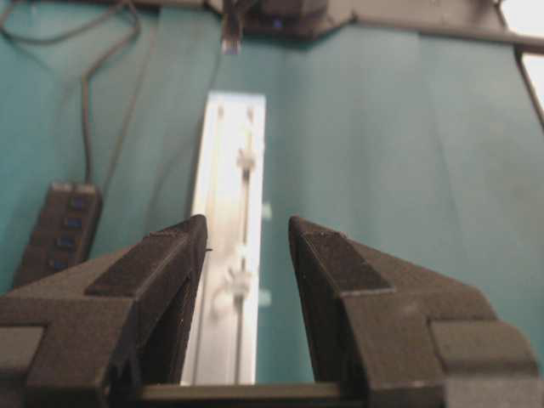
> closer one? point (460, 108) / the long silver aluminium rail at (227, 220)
the long silver aluminium rail at (227, 220)
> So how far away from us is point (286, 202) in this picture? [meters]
0.519 m
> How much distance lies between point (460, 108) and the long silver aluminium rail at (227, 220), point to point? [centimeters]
32.8 cm
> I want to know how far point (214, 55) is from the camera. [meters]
0.648 m
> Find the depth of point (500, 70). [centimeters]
68.9 cm
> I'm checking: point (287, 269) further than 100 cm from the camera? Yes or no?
no
